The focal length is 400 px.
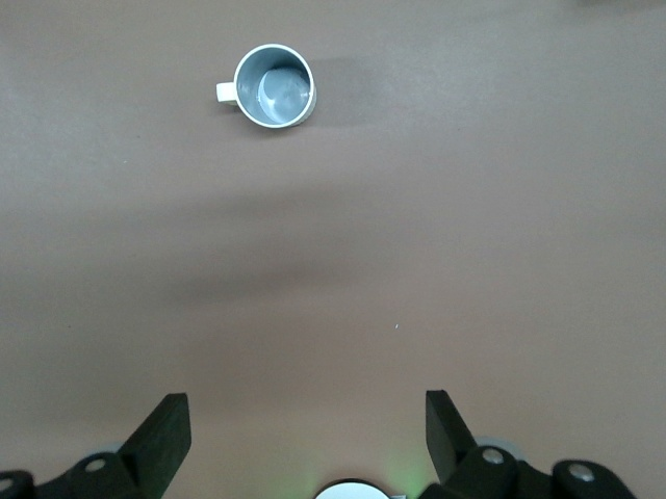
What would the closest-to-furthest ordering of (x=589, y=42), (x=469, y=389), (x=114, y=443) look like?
(x=589, y=42), (x=469, y=389), (x=114, y=443)

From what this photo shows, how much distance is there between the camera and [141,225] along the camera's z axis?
1.855 ft

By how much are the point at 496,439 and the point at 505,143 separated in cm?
46.1

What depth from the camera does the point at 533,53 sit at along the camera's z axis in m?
0.480

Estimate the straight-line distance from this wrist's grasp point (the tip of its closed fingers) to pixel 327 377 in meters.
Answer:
0.479

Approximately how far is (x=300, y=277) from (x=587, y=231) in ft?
1.305

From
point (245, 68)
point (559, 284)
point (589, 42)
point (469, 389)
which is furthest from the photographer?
point (469, 389)

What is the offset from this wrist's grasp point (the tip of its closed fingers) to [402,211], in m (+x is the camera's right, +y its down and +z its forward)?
(0.100, -0.113, 0.380)

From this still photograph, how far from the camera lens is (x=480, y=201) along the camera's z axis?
0.535m

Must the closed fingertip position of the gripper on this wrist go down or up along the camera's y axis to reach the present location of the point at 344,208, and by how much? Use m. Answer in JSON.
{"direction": "up", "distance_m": 0.117}

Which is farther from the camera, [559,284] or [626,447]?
[626,447]

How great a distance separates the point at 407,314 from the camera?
587mm

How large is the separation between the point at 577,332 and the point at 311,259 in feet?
1.315

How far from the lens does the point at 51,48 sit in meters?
0.503

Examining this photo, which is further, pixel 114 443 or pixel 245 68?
pixel 114 443

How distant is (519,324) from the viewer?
1.915 ft

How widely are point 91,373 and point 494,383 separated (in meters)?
0.637

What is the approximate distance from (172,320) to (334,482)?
38.6 centimetres

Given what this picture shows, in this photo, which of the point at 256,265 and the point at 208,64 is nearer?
the point at 208,64

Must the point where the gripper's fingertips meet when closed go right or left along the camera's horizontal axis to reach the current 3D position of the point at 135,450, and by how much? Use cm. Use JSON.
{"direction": "left", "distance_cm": 4.6}

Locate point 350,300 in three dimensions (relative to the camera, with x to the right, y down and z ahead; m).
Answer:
(0.021, 0.072, 0.585)

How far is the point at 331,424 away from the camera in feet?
2.127

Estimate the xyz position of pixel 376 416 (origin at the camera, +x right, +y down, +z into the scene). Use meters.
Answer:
(0.065, 0.264, 0.640)

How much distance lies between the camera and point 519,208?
0.535 meters

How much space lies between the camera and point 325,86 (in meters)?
0.503

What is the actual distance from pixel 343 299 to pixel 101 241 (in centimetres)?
35.9

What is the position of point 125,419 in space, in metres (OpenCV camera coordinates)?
(-0.349, 0.280, 0.663)
